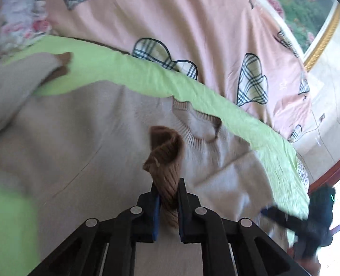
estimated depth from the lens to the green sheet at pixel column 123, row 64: 294 mm.
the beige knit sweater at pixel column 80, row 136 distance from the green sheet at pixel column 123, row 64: 210 mm.
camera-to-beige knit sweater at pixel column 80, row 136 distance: 161 mm.
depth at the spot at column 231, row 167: 313 mm.
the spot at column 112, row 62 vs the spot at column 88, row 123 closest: The spot at column 88, row 123.
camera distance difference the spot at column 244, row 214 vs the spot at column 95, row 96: 65 mm.
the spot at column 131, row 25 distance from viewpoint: 266 mm.
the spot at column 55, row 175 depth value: 121 mm.
